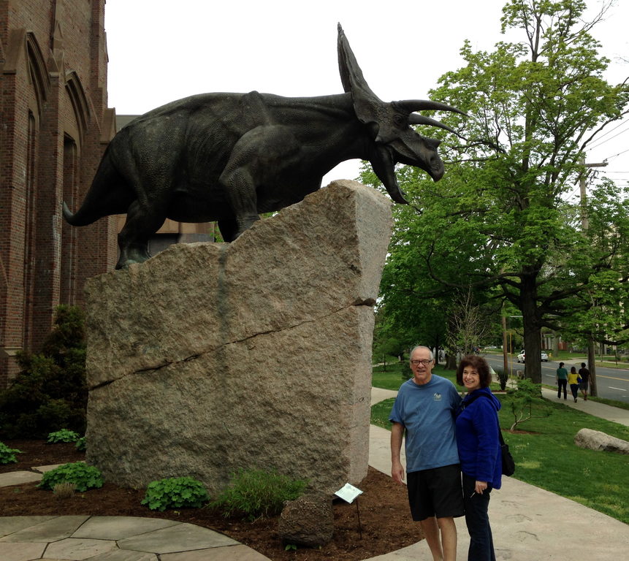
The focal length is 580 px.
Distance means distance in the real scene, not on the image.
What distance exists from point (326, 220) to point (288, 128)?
1269 millimetres

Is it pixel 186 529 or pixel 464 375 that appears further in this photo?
pixel 186 529

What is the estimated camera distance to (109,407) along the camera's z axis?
5.92 meters

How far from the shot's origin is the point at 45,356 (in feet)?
38.0

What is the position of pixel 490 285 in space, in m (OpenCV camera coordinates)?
(7.27, 0.23, 23.77)

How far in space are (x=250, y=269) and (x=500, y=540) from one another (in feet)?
10.2

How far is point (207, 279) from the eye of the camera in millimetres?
5457

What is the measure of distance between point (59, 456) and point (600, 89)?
788 inches

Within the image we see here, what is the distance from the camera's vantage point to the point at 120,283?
234 inches

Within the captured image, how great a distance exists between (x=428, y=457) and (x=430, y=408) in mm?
317

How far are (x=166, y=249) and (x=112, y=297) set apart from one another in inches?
33.5

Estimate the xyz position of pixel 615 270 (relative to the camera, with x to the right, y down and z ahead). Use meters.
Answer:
(10.27, -0.34, 19.64)

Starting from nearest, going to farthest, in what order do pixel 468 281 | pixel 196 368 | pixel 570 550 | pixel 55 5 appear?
pixel 570 550 < pixel 196 368 < pixel 55 5 < pixel 468 281

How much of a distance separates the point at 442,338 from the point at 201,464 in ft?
121

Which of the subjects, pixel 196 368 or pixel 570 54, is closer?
pixel 196 368

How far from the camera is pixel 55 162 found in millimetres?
18688

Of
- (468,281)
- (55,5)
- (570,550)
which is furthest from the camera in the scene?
(468,281)

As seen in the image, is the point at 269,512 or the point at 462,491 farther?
the point at 269,512

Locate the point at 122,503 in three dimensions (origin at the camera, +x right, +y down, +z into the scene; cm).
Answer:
(-179, 208, 536)

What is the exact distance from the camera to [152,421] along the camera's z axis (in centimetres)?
563

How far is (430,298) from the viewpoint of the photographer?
24141mm

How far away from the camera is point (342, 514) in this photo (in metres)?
5.02

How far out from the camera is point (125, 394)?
582 cm
